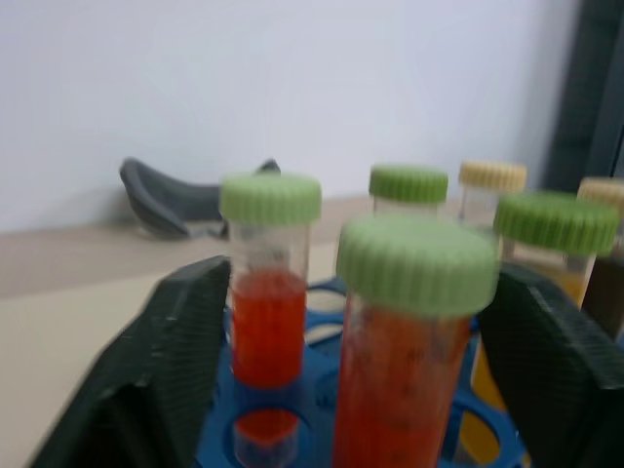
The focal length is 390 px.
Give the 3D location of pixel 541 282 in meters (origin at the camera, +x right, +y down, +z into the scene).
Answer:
(0.045, 0.009, 0.076)

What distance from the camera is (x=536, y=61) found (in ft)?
2.779

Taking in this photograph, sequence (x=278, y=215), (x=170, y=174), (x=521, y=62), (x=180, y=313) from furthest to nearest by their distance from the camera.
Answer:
(x=521, y=62)
(x=170, y=174)
(x=278, y=215)
(x=180, y=313)

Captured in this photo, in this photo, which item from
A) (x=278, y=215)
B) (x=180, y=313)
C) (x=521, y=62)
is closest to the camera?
(x=180, y=313)

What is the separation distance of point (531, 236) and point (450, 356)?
0.061 m

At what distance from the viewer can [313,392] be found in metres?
0.141

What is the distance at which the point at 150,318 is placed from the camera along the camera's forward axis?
67 mm

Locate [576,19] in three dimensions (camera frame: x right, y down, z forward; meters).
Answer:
(0.601, -0.493, 0.865)

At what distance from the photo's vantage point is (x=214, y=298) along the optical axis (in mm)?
88

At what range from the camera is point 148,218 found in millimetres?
404

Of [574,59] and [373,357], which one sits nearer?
[373,357]

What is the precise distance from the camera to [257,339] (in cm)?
13.9

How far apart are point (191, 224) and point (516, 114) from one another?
77.3 cm

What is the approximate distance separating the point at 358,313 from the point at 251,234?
0.179 feet

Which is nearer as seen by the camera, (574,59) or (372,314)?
(372,314)

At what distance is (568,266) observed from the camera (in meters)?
0.119

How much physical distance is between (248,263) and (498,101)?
866 mm

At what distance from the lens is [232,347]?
5.82 inches

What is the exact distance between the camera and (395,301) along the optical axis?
71 millimetres

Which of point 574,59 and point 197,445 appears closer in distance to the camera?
point 197,445

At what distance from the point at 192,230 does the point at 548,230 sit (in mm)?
390

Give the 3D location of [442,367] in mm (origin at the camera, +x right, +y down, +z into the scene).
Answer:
(27, 27, 78)

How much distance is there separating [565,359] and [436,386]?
2.6cm
